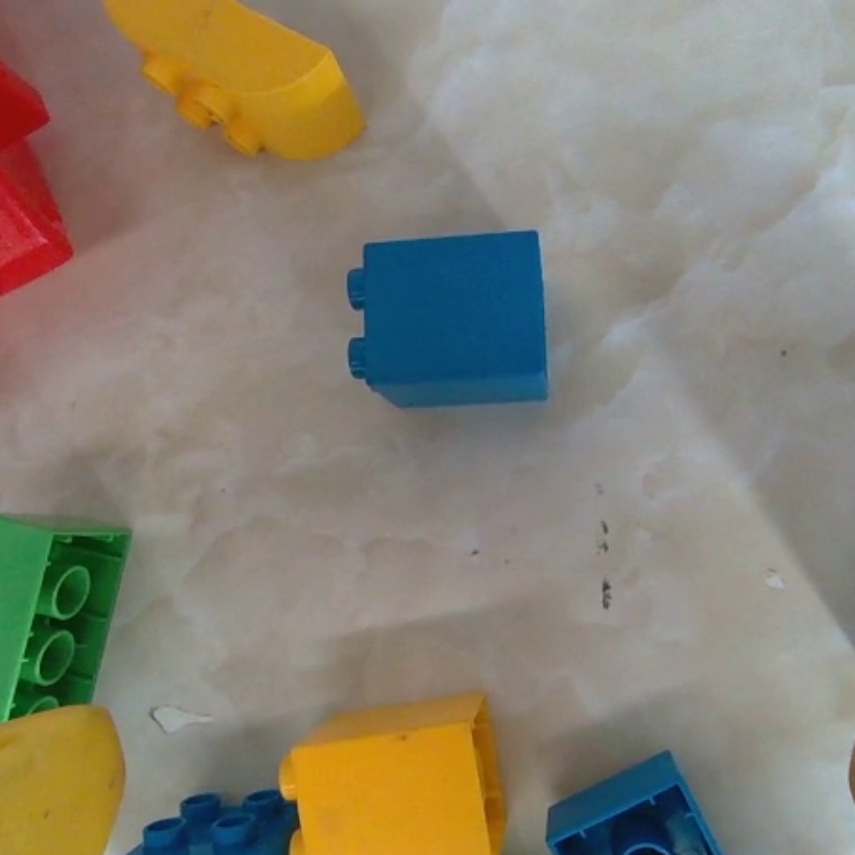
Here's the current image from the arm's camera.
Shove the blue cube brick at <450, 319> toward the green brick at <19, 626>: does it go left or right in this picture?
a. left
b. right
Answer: a.
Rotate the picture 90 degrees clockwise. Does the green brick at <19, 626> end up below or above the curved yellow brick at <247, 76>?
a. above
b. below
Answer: a.
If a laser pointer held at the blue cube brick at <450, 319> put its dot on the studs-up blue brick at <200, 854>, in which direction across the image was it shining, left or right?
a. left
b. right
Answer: a.
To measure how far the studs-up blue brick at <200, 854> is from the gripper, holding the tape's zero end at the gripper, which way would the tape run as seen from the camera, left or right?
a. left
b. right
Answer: a.
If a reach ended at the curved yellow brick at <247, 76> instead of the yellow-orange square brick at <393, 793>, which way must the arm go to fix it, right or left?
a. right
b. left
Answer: a.
